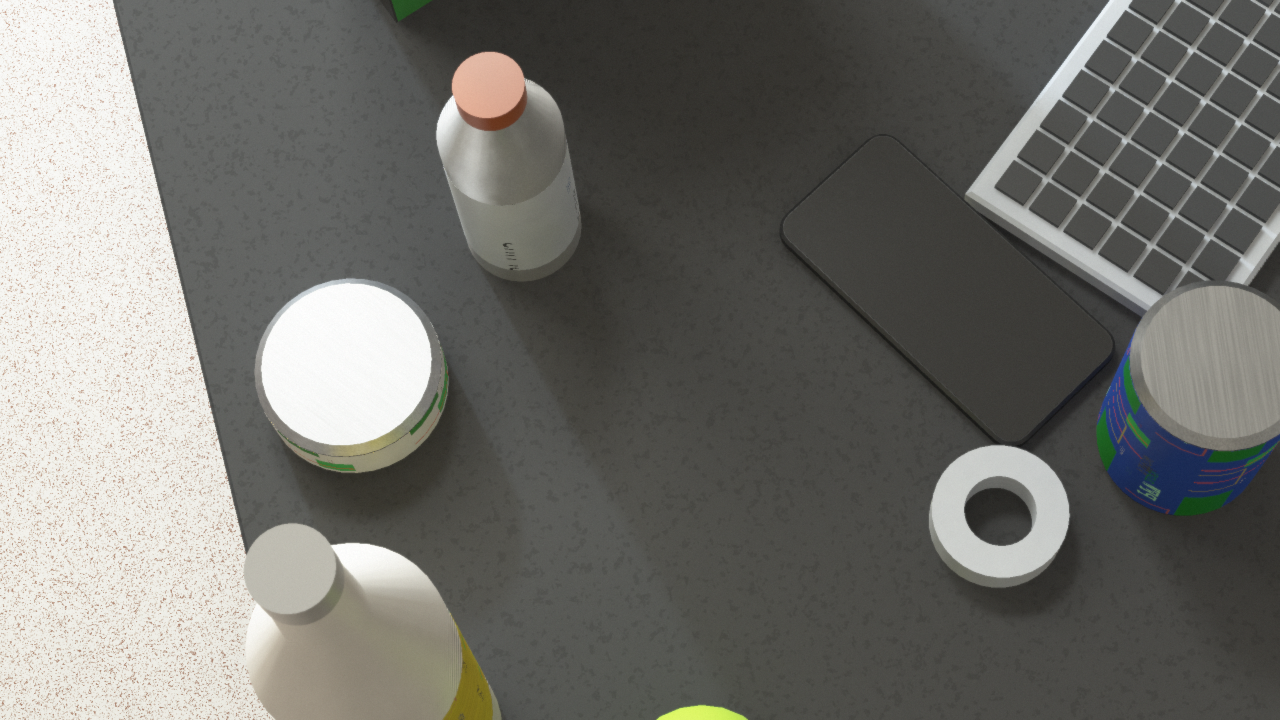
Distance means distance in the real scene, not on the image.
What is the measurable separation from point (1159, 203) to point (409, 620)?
0.44 metres

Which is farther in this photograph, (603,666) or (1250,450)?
(603,666)

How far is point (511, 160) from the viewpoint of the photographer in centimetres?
100.1

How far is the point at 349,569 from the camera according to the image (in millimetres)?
834

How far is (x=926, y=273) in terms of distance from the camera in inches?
43.24

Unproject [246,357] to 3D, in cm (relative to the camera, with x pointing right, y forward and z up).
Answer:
(-18.4, 110.9, 0.1)

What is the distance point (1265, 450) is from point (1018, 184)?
18.8 cm

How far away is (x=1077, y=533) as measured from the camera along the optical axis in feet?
3.49

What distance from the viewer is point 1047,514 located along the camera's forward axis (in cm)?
104.7

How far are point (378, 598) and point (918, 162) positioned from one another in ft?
1.32

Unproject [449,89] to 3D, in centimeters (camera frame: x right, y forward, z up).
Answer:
(-9.2, 114.9, 13.1)

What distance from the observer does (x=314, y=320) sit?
107.6cm

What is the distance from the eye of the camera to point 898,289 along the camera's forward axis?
1.10 metres

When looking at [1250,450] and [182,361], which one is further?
[182,361]

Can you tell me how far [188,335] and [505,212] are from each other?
888 mm

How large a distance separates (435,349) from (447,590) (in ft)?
0.36

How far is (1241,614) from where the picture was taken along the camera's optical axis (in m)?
1.05

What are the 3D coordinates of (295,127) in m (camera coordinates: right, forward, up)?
(-0.166, 1.146, 0.112)

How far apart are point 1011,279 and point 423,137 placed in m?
0.29

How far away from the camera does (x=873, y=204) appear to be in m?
1.11

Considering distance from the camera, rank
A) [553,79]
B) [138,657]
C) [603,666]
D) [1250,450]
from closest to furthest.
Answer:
1. [1250,450]
2. [603,666]
3. [553,79]
4. [138,657]

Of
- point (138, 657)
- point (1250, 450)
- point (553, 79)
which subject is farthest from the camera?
point (138, 657)
